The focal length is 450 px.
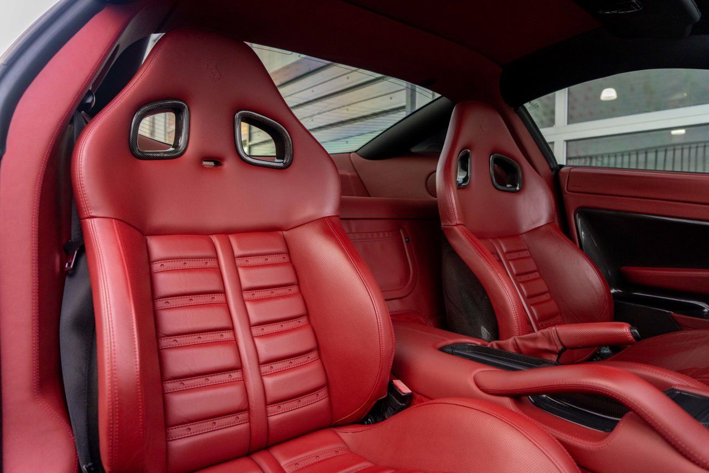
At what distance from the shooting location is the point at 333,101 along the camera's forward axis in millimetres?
2568

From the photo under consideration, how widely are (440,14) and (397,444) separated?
142 centimetres

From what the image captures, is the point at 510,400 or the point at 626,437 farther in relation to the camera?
the point at 510,400

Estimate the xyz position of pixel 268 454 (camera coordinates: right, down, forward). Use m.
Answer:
(-0.21, 0.52, 1.07)

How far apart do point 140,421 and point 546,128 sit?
8.75 feet

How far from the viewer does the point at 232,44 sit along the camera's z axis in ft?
3.92

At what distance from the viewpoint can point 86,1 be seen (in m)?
0.97

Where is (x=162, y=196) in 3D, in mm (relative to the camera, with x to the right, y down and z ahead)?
(-460, -95, 1065)

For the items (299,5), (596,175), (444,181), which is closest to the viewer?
(299,5)

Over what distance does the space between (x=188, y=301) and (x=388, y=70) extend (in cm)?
137

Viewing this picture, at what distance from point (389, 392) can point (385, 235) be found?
0.97 meters

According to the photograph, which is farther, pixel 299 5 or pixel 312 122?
pixel 312 122

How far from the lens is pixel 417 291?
2111mm

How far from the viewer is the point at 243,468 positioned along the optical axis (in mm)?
1010

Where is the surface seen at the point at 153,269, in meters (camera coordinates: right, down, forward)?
(-0.47, 0.08, 1.04)

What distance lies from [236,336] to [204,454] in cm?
27

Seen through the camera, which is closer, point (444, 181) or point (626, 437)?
point (626, 437)

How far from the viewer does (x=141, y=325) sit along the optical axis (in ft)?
2.90

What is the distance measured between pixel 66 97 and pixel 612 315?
2054 millimetres

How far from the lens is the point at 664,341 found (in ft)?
5.32

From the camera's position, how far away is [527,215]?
1.99 meters

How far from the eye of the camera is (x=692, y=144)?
2.30 m

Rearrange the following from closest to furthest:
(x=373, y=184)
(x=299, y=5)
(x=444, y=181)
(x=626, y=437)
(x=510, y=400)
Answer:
1. (x=626, y=437)
2. (x=510, y=400)
3. (x=299, y=5)
4. (x=444, y=181)
5. (x=373, y=184)
